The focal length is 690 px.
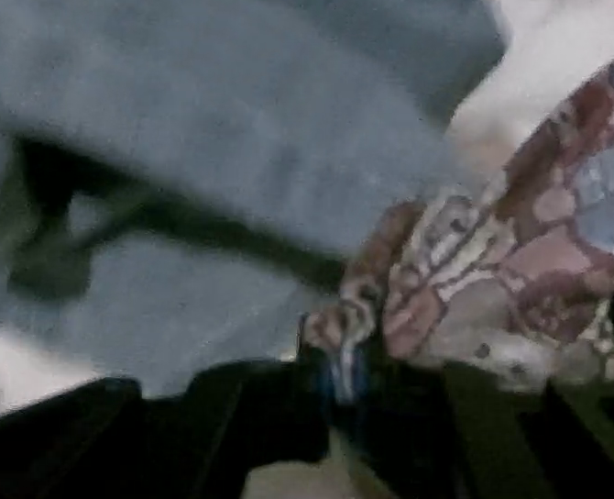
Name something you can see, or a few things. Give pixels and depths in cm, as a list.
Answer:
- pale blue fleecy cloth (101, 40): 15.7 cm

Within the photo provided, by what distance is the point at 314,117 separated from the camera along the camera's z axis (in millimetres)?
176

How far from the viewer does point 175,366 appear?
238mm

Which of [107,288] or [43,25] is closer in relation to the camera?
[43,25]

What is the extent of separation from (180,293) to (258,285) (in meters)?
0.030

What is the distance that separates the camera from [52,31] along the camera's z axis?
0.510ft

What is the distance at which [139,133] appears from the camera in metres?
0.167

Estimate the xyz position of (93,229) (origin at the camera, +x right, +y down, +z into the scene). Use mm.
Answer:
(-80, -6, 245)

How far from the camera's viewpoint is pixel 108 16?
0.514 feet

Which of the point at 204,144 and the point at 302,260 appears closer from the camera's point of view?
the point at 204,144

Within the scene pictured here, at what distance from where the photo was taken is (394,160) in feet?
0.602

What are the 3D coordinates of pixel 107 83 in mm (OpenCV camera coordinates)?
(-50, -40, 160)

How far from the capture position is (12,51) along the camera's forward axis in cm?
16.0

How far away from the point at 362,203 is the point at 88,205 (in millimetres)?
110

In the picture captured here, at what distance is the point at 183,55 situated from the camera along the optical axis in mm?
163

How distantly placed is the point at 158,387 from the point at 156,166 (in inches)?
3.89

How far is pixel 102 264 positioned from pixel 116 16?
117 millimetres

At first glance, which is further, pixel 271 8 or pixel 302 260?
pixel 302 260
